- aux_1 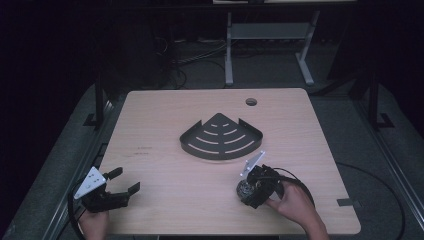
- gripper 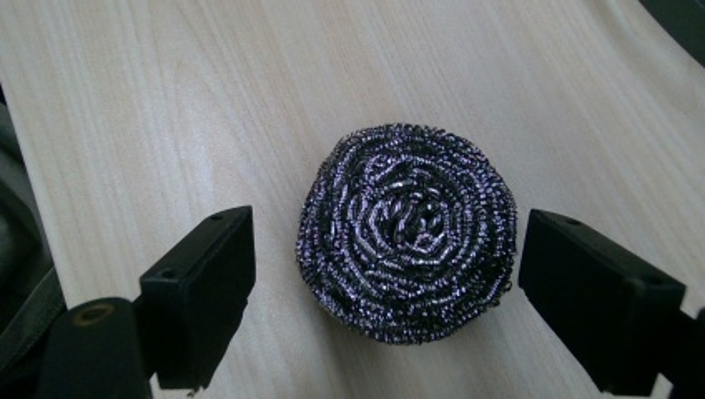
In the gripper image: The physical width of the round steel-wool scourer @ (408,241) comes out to 2 inches.
